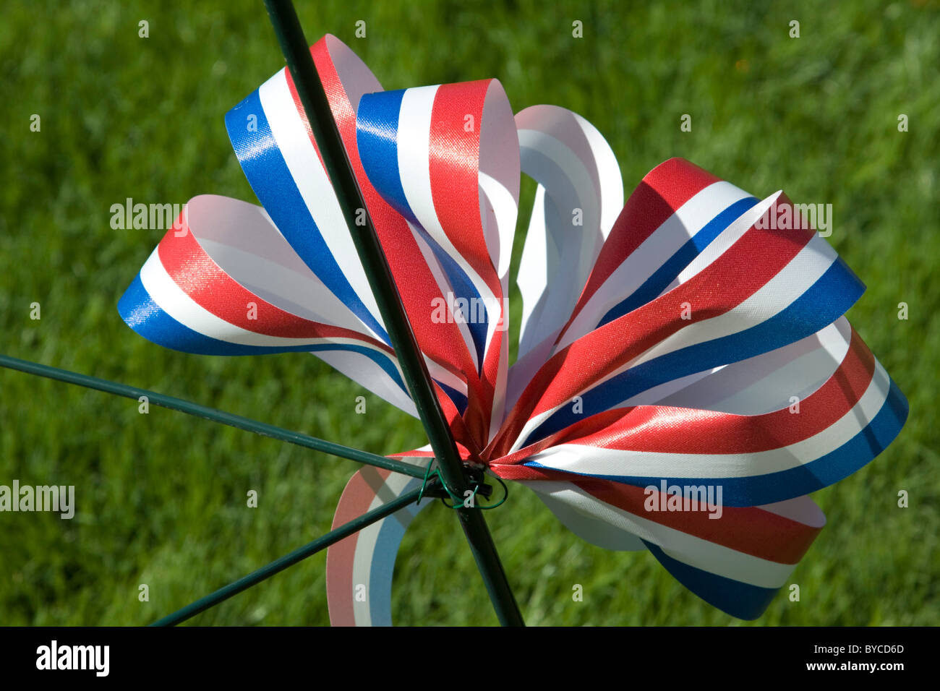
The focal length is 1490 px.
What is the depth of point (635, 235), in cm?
62.7
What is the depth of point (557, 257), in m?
0.665
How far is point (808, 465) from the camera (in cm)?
59.8
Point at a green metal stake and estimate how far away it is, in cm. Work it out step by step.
Position in the image: (291, 559)
Edge pixels: (153, 624), (438, 485)
Size in the image = √((438 - 153)² + (624 - 485)²) = 317 px
Actual size ≈ 12.0 cm
Distance from the camera = focal length × actual size / size in the image = 1490 × 12.0 / 317 = 56.4 cm
